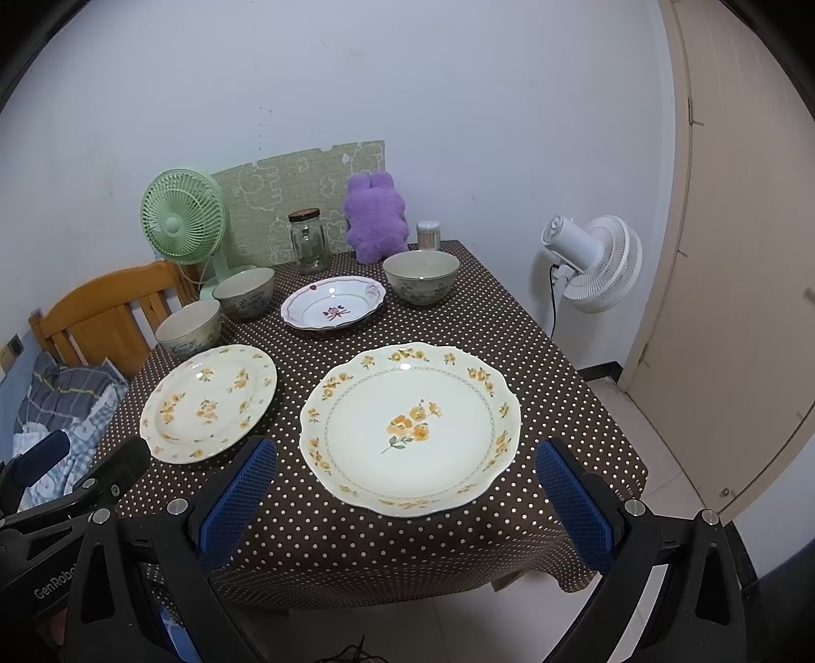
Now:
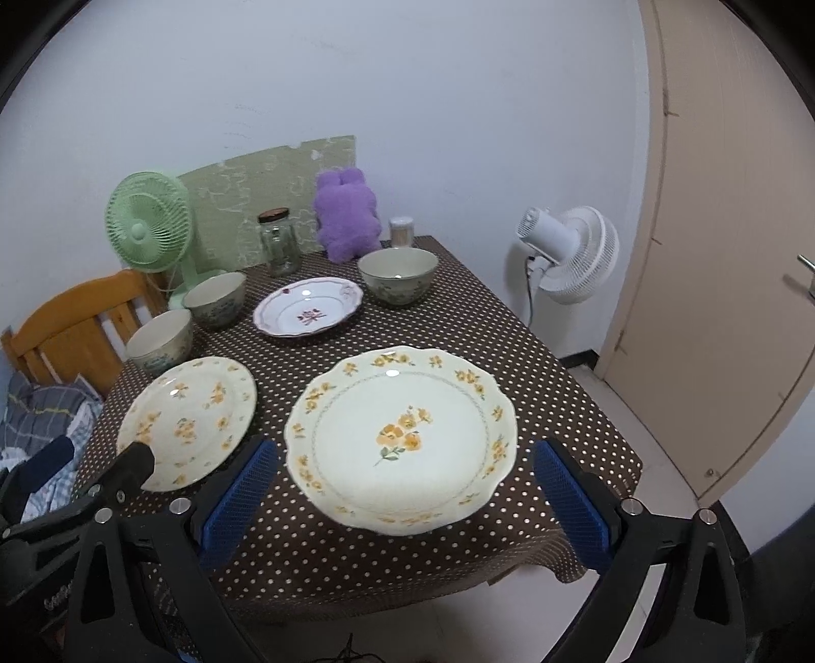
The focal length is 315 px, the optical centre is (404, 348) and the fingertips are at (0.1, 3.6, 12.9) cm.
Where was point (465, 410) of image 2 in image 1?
[474, 406]
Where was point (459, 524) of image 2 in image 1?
[456, 513]
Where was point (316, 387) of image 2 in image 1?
[334, 376]
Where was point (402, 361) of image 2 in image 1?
[417, 357]
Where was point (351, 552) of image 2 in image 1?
[351, 531]
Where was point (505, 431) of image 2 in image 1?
[509, 427]
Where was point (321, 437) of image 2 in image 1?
[334, 423]
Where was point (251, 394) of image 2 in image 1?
[272, 381]
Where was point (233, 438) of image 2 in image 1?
[251, 419]
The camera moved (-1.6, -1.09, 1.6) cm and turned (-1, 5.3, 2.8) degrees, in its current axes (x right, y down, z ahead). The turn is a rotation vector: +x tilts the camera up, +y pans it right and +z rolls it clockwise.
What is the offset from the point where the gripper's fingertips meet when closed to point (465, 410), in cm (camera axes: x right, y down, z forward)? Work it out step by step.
Same point in image 1: (474, 406)
Lens distortion: small
With the camera's turn undone = (474, 406) rotated by (1, -5.3, -2.8) degrees = (446, 397)
Disparity in x = 446 - 465 = -19 px
Pixels from centre = 446 - 404 = 42 px
Depth = (focal length × move right - pixels from centre × move ahead) / disparity = (315 × (-1.6) - 42 × 1.6) / (-19) = (-504 - 67.2) / (-19) = -571.2 / (-19) = 30.1 cm
Right of the camera ≈ 6.0 cm
Down from the camera ≈ 6.1 cm
From the fingertips = (right, down, depth) - fingertips = (6.0, 6.1, 30.1) - (0.1, 3.6, 12.9) = (5.9, 2.5, 17.2) cm
Would the fingertips close on that exact spot? no
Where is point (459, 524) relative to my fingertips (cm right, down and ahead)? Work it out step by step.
Same point in image 1: (456, 513)
Lens distortion: noticeable, but triangulation still works here
With the camera's turn undone = (456, 513) rotated by (1, -5.3, -2.8) degrees = (434, 502)
Disparity in x = 434 - 459 = -25 px
Pixels from centre = 434 - 404 = 30 px
Depth = (focal length × move right - pixels from centre × move ahead) / disparity = (315 × (-1.6) - 30 × 1.6) / (-25) = (-504 - 48) / (-25) = -552 / (-25) = 22.1 cm
Right of the camera ≈ 4.4 cm
Down from the camera ≈ 14.1 cm
From the fingertips = (right, down, depth) - fingertips = (4.4, 14.1, 22.1) - (0.1, 3.6, 12.9) = (4.3, 10.5, 9.2) cm
Would the fingertips close on that exact spot? no
